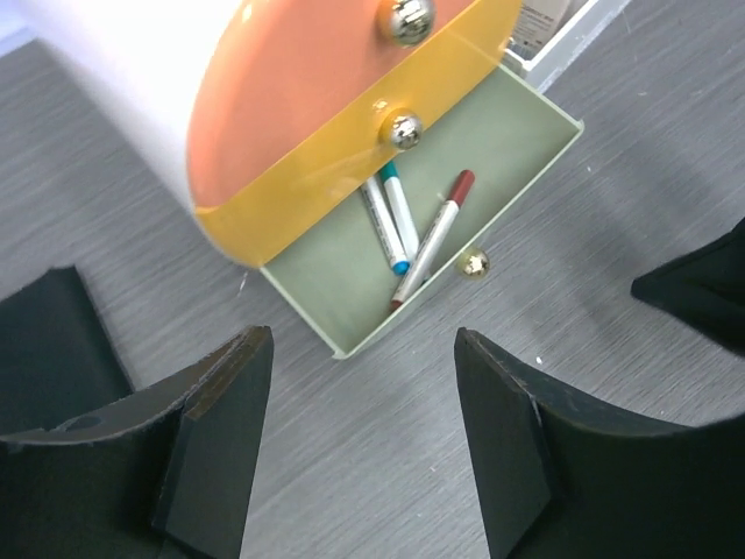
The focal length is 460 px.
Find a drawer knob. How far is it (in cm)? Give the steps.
Position in the image: (404, 20)
Edges: (378, 23), (433, 23)
Apparent size = 433 - 378 = 55 px
Physical size ≈ 2.1 cm
Distance = focal length * physical size / apparent size = 460 * 2.1 / 55 = 17.6 cm
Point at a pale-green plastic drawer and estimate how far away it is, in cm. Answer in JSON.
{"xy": [505, 133], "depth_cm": 32.7}
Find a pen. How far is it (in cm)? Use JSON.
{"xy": [440, 226], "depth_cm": 33.1}
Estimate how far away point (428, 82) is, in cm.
24.7
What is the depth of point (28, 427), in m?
0.331
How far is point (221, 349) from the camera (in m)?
0.120
